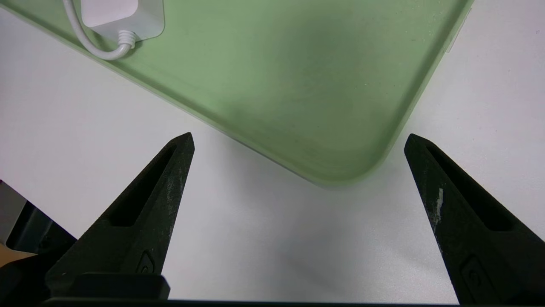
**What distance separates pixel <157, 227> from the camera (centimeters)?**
8.3

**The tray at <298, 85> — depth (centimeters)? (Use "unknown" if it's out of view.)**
19.1

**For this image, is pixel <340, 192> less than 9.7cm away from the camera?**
No

